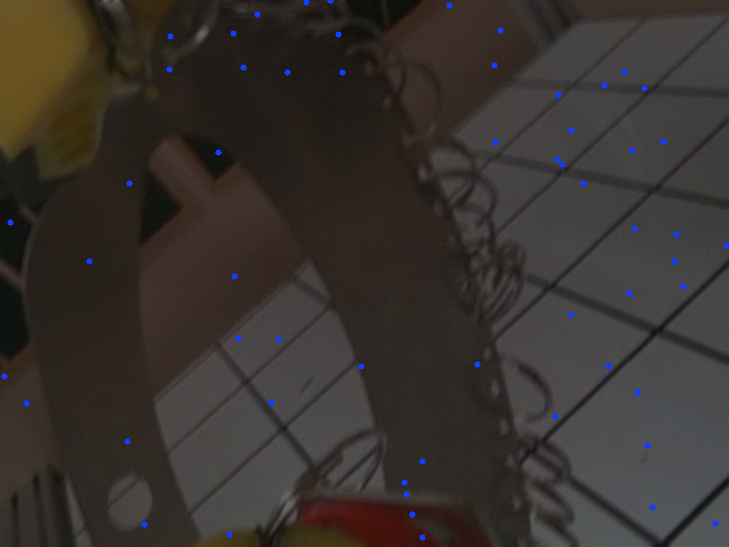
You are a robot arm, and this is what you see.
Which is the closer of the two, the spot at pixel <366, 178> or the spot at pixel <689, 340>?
The spot at pixel <366, 178>.
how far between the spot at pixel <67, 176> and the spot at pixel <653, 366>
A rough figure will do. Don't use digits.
Fifteen inches.
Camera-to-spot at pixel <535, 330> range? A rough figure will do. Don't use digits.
Twenty-two inches.
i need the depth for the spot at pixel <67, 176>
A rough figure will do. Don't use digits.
Seven inches.
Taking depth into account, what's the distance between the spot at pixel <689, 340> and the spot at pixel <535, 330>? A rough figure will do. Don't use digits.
Four inches.
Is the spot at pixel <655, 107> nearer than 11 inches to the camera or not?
Nope.
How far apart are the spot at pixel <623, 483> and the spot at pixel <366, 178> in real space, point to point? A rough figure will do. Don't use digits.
Twelve inches.
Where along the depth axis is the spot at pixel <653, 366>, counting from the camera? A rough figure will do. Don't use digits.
Nineteen inches.
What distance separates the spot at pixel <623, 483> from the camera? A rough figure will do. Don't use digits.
Seventeen inches.
